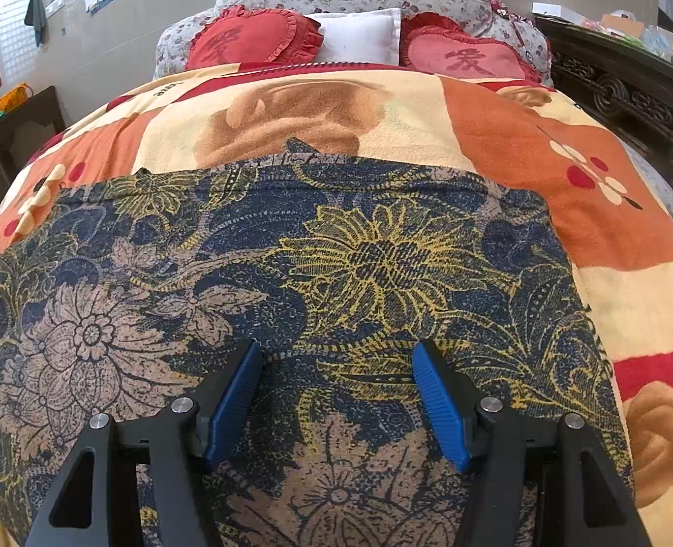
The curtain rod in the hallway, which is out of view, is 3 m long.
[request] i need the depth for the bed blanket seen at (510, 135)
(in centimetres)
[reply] 22.5 centimetres
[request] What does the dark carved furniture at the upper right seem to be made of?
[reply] It seems to be made of wood.
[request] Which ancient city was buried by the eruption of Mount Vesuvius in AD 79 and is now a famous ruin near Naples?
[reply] The city was Pompeii.
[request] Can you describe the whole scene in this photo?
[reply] A dark blue cloth with yellow and pinkish-beige flowers lies on a bed, on top of a bold orange, cream and red cover. Frilled red and pink cushions and a white one sit at the far end of the bed, with dark furniture on either side. Two black gripper fingers with blue pads reach in from the bottom of the view.
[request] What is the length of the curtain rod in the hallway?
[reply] The curtain rod in the hallway is 3 m long.
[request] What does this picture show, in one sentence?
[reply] It shows a gripper with two blue-padded fingers held over a flower-patterned cloth on a bed.
